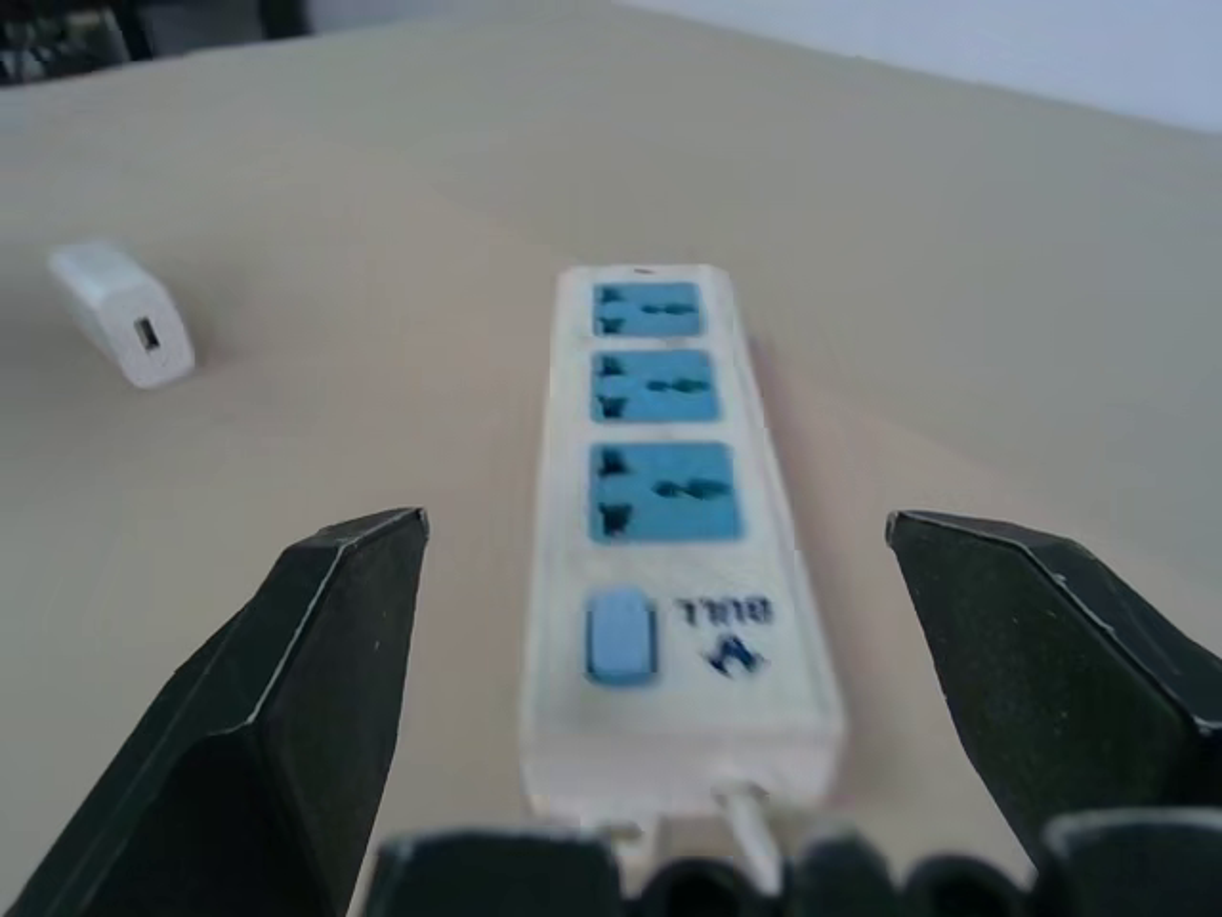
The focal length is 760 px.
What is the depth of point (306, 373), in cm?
26.6
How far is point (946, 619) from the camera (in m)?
0.091
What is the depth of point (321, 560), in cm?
7.4
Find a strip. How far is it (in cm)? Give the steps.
Pixel: (669, 516)
Endpoints: (535, 545), (797, 545)
Apparent size = 797 - 535 = 262 px
True size ≈ 5.8 cm
Depth = focal length × true size / apparent size = 760 × 5.8 / 262 = 16.8 cm
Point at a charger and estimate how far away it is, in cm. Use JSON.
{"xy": [119, 312], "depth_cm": 24.4}
